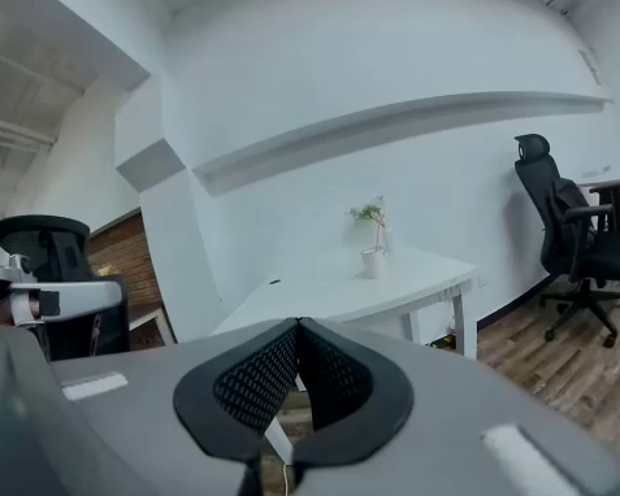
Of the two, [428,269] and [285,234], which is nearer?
[428,269]

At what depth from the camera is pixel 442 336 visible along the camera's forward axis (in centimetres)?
109.3

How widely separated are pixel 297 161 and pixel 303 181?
0.389ft

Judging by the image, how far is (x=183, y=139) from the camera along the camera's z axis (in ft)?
2.852

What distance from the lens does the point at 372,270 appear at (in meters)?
0.661

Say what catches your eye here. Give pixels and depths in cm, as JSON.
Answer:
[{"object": "white wall shelf", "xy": [400, 122], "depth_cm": 95.2}, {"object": "cup", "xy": [373, 262], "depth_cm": 64.9}]

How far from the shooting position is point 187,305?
965mm

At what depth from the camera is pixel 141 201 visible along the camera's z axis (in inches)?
36.31

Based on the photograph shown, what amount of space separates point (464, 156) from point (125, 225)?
242.3 cm

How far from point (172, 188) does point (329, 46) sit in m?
1.211

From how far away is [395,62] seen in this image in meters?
0.761

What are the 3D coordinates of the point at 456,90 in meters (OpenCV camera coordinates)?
(0.854, -0.855, 0.755)

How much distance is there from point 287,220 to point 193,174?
0.592m

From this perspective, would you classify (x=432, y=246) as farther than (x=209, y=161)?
Yes

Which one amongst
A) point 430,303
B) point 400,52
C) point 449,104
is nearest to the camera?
point 430,303

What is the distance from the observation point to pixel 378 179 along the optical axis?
1003 millimetres

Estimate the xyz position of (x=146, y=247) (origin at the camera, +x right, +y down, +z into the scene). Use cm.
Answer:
(-118.6, 2.6, 116.9)

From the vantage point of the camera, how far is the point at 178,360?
5.3 centimetres
